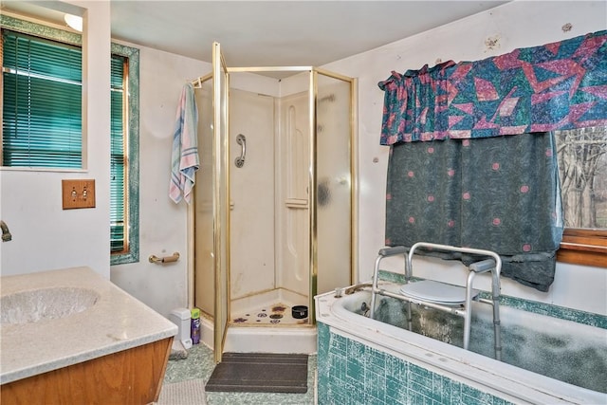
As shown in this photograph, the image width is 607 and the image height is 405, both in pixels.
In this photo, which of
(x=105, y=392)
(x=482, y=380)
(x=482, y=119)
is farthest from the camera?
(x=482, y=119)

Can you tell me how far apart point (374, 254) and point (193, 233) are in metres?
1.40

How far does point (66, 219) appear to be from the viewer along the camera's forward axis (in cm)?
162

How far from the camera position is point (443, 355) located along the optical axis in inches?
54.6

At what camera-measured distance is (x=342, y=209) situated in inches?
108

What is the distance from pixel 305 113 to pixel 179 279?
176 centimetres

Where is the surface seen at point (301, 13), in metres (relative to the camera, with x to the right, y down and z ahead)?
(-0.01, -1.10, 2.08)

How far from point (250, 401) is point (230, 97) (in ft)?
7.51

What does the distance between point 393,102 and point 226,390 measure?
206 cm

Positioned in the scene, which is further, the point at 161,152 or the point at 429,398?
the point at 161,152

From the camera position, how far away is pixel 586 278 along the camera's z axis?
67.9 inches

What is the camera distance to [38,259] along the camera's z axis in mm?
1547

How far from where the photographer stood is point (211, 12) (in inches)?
81.4

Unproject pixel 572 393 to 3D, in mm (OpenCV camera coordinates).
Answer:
(846, 600, 1124)

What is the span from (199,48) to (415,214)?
1.94m

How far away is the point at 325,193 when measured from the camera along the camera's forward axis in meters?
2.69

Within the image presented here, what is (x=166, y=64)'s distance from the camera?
2.68m

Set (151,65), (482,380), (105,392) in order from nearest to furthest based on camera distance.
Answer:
(105,392) < (482,380) < (151,65)

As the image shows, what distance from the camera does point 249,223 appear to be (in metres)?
3.24

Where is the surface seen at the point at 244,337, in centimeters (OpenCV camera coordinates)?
(-41, 93, 247)

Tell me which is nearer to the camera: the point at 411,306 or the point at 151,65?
the point at 411,306

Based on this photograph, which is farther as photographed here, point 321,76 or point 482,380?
point 321,76

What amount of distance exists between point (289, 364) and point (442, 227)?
4.30 feet
